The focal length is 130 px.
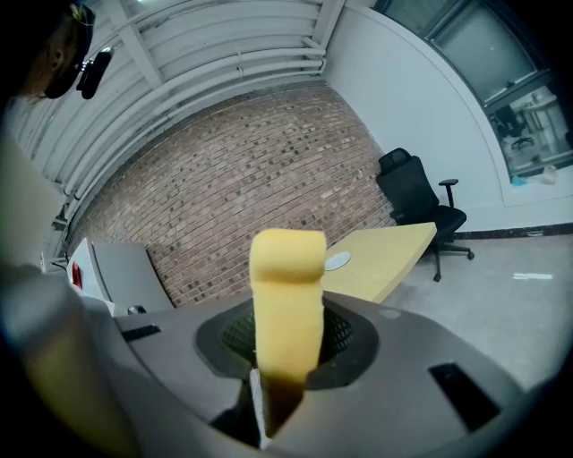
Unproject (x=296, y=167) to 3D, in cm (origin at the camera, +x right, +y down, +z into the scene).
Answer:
(6.9, -52.8, 117.4)

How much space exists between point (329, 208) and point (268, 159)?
28.11 inches

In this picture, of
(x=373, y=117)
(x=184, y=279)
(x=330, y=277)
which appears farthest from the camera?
(x=373, y=117)

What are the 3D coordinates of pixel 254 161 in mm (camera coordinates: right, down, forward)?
(-307, -574, 1122)

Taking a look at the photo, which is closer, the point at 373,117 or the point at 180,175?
the point at 180,175

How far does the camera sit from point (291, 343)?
0.062m

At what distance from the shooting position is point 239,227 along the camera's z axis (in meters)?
1.065

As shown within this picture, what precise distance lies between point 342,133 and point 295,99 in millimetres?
684

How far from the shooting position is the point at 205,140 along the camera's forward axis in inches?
42.05

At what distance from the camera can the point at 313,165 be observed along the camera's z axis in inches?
47.32

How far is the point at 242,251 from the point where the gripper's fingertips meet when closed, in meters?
1.033

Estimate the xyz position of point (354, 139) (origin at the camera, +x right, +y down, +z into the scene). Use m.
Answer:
(0.752, -0.982, 1.310)

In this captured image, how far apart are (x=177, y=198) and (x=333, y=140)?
162.5 cm

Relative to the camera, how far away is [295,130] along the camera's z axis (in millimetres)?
1205

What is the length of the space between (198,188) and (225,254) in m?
0.625

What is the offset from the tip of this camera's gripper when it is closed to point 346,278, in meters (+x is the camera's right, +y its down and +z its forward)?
(0.237, 0.158, 0.389)

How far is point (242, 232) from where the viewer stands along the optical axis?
3.498ft

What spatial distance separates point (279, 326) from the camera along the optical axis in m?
0.065

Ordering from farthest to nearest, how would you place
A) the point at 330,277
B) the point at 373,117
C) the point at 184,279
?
the point at 373,117 > the point at 184,279 > the point at 330,277

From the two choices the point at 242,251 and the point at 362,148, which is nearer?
the point at 242,251

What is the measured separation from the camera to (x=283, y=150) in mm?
1169

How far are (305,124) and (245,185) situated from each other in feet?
2.996

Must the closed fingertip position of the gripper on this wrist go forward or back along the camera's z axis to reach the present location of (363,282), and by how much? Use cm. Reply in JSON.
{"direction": "forward", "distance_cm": 31.0}

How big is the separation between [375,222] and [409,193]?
47.5 centimetres

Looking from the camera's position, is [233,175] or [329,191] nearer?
[233,175]

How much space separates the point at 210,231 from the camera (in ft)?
3.378

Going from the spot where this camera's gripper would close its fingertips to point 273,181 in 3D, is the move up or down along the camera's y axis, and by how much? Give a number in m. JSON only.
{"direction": "up", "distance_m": 0.439}
